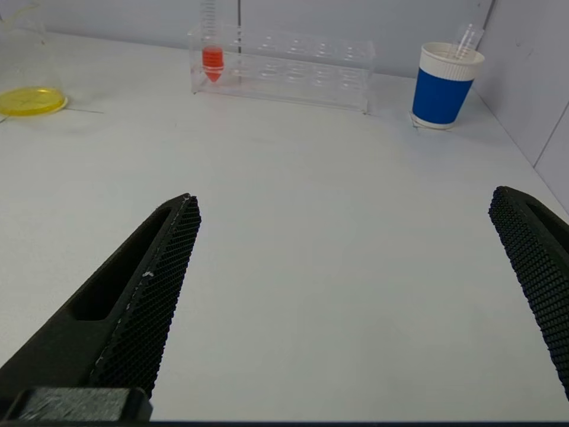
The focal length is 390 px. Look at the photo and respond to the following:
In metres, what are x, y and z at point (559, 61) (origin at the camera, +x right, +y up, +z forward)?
(0.303, 0.167, 0.401)

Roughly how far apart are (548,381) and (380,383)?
0.107m

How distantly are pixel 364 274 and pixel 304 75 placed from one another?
1.145ft

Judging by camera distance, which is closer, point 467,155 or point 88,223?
point 88,223

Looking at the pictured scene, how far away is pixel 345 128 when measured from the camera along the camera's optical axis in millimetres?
474

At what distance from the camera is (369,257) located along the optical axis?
0.983ft

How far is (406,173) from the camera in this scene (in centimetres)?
40.1

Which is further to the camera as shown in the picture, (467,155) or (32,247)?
(467,155)

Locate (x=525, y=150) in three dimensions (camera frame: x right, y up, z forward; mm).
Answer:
(299, 79, 456)

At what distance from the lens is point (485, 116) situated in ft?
1.774

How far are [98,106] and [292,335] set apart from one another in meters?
0.382

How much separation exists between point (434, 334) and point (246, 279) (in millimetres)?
133

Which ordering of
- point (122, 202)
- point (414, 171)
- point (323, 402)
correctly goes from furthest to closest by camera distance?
point (414, 171) > point (122, 202) > point (323, 402)

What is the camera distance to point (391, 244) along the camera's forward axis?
31.4 centimetres

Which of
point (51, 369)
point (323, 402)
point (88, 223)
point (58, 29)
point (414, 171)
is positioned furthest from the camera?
point (58, 29)

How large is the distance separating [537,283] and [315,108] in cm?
45.1

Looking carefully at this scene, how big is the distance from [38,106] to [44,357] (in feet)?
1.501

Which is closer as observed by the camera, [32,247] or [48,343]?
[48,343]

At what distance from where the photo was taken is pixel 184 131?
17.34 inches

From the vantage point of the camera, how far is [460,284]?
282 millimetres

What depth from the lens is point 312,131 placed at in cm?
46.2

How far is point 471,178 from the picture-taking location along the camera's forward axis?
0.404 metres

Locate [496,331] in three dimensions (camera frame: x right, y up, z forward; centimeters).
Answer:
(14.5, -8.0, 25.0)
